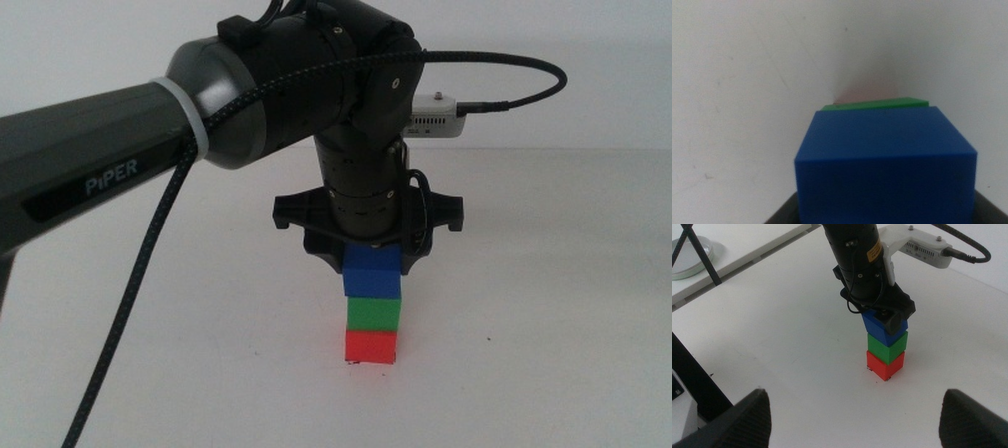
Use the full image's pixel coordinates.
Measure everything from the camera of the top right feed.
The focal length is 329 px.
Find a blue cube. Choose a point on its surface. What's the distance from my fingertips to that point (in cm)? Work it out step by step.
Where the fingertips would meet: pixel (884, 216), depth ≈ 11.9 cm
Blue cube: pixel (884, 182), depth ≈ 10.3 cm
Ahead = object depth - fingertip depth = 10.3 - 11.9 = -1.6 cm
Right of the fingertips ≈ 0.0 cm
Down from the fingertips ≈ -1.5 cm
Total distance = √(ahead² + right² + down²) = √((-1.6)² + 0.0² + (-1.5)²) = 2.2 cm
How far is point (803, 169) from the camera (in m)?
0.103
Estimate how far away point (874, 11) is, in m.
0.230
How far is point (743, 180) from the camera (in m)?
0.241
